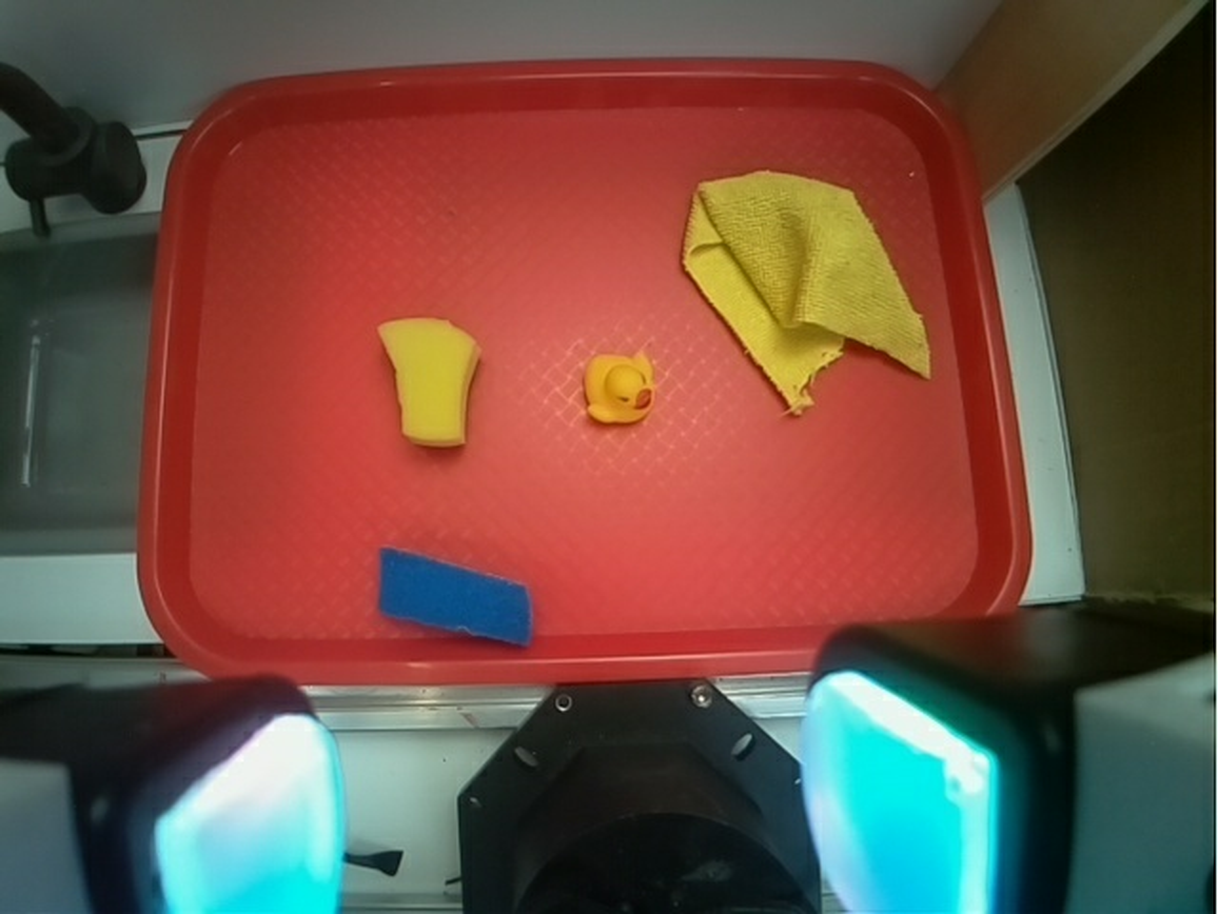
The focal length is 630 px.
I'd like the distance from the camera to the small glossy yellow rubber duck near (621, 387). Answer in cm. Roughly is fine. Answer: 28 cm
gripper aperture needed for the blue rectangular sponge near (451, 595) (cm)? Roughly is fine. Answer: 3 cm
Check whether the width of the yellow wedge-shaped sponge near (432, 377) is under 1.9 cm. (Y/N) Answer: N
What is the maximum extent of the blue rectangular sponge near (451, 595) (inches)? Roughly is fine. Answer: 3 in
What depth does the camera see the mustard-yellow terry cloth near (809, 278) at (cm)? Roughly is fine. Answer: 27 cm
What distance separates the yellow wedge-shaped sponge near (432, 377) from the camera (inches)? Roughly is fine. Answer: 11 in
